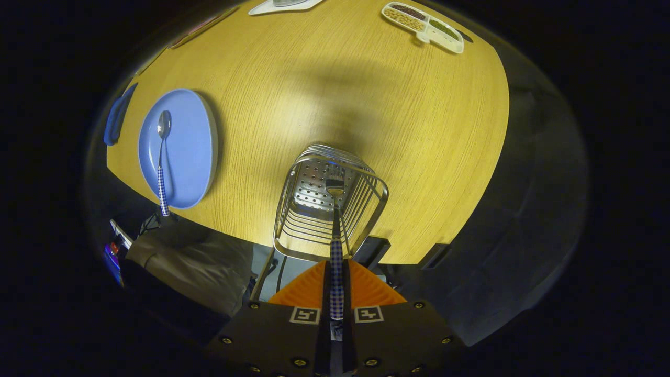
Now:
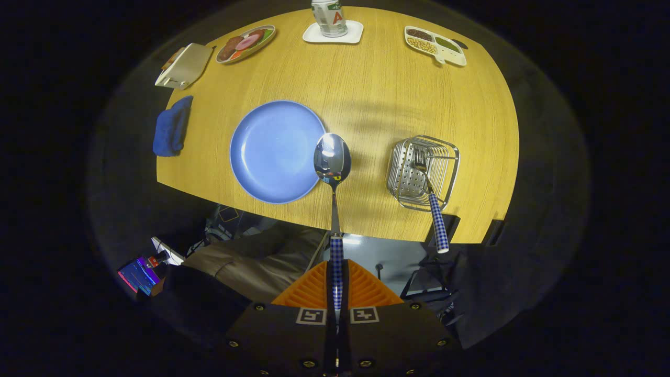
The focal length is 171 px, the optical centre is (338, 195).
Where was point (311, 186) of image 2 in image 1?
[201, 196]
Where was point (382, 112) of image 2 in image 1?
[300, 96]
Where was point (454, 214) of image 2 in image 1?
[384, 238]
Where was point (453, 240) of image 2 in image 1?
[382, 260]
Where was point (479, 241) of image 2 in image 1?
[415, 262]
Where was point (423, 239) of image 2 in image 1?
hidden
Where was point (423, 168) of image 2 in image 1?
[338, 187]
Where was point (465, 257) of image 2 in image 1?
hidden
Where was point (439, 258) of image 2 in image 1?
hidden
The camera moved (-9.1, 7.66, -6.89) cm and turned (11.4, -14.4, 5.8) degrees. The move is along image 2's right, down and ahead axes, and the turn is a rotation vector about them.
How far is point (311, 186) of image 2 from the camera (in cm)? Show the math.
In image 1: (201, 196)
Lens distortion: too large to triangulate
Depth by eye: about 28.8 cm
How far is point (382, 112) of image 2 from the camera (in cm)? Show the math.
In image 1: (300, 96)
Lens distortion: too large to triangulate
Depth by eye: about 27.0 cm
